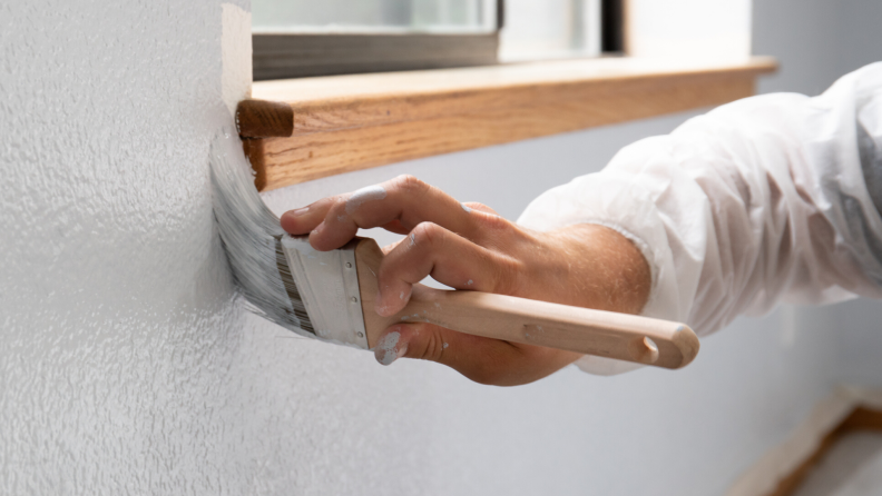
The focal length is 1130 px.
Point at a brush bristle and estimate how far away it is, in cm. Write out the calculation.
Location: (253, 239)
Opposite edges: (215, 137), (297, 333)
Size in the image = sqrt((297 - 215)^2 + (333 - 137)^2) = 212 px
True size: about 10.7 cm
Distance from the camera = focal length * true size / size in the image = 1130 * 10.7 / 212 = 57.0 cm
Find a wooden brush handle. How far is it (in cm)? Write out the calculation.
Location: (529, 319)
Opposite edges: (359, 286), (696, 353)
Size in the image = sqrt((696 - 359)^2 + (353 - 286)^2) = 344 px
True size: about 15.2 cm
Distance from the camera = focal length * true size / size in the image = 1130 * 15.2 / 344 = 49.9 cm
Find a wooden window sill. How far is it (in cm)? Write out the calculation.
Location: (463, 110)
Opposite edges: (241, 132), (775, 66)
Size in the image = sqrt((775 - 241)^2 + (132 - 66)^2) = 538 px
True size: about 36.2 cm
Distance from the camera = focal length * true size / size in the image = 1130 * 36.2 / 538 = 76.0 cm
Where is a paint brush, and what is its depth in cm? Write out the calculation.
Location: (354, 288)
Opposite edges: (221, 238), (685, 365)
Size in the image = sqrt((685 - 221)^2 + (365 - 238)^2) = 481 px
True size: about 23.6 cm
Distance from the camera = focal length * true size / size in the image = 1130 * 23.6 / 481 = 55.4 cm
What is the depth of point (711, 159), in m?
0.728
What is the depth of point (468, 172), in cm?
80.1
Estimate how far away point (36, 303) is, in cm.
48.3
